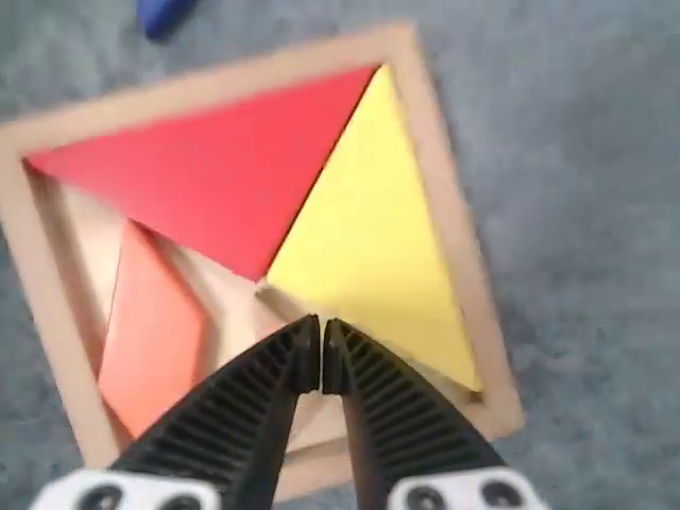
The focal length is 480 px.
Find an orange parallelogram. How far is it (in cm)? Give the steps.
Pixel: (154, 335)
Endpoints: (108, 326), (207, 343)
Apparent size = √((207 − 108)² + (343 − 326)²) = 100 px
True size ≈ 2.6 cm
Distance = focal length × true size ÷ apparent size = 480 × 2.6 ÷ 100 = 12.5 cm
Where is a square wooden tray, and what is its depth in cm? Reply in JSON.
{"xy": [455, 213], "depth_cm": 13.7}
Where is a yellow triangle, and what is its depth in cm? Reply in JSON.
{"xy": [372, 256], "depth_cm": 13.5}
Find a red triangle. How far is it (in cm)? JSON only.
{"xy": [202, 174], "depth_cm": 12.9}
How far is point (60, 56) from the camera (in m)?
0.134
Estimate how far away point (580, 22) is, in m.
0.144
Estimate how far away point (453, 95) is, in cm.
14.2
